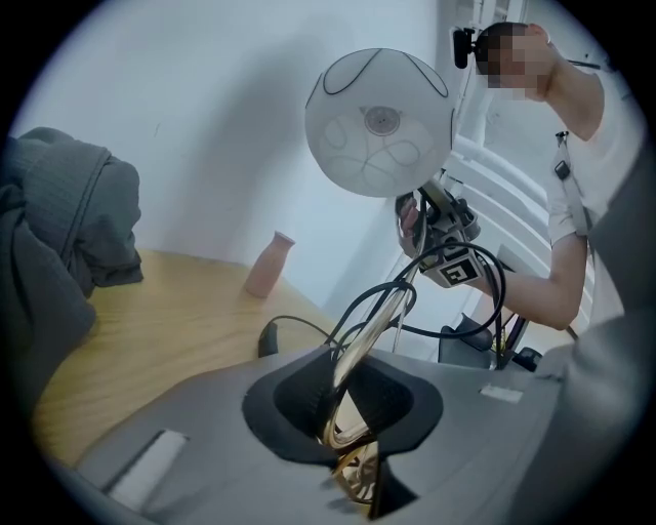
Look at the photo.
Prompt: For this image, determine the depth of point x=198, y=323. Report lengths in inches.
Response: 5.8

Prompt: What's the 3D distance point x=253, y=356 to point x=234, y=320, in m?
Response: 0.062

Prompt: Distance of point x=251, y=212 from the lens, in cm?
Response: 32.2

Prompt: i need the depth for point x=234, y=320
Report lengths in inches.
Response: 7.7

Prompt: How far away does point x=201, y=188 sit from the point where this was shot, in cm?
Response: 20.3

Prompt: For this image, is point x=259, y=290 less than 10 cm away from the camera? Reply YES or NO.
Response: NO

